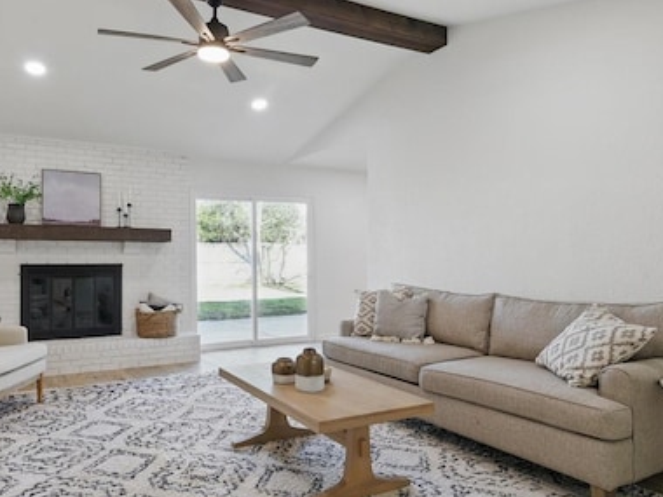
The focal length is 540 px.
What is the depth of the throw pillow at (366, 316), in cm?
450.8
